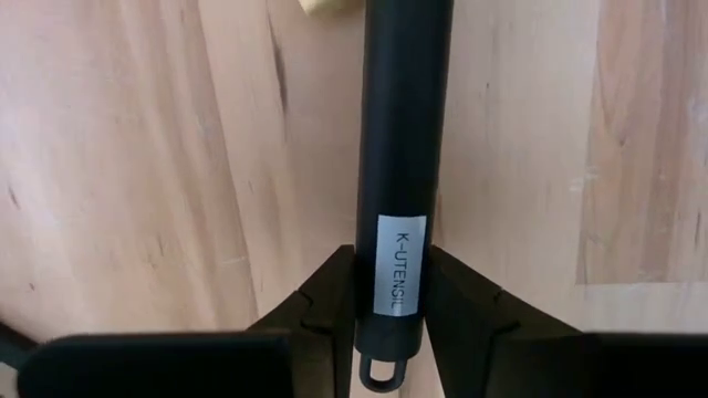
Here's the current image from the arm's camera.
The camera is separated from the spot at pixel 281,133 by 11.7 cm.
In the depth comparison of the spot at pixel 612,311 and the spot at pixel 52,322, the closer one is the spot at pixel 612,311.
The spot at pixel 220,77 and the spot at pixel 614,322 sit about 15.6 cm from each other.
The distance of the spot at pixel 52,322 from the spot at pixel 112,17 is about 12.7 cm.
The Euclidean distance from the spot at pixel 224,278 to the spot at pixel 612,311 measures 13.9 cm.
The camera depth at the spot at pixel 220,77 is 11.4 cm.
In camera coordinates, the spot at pixel 614,322 has a depth of 12.3 cm.
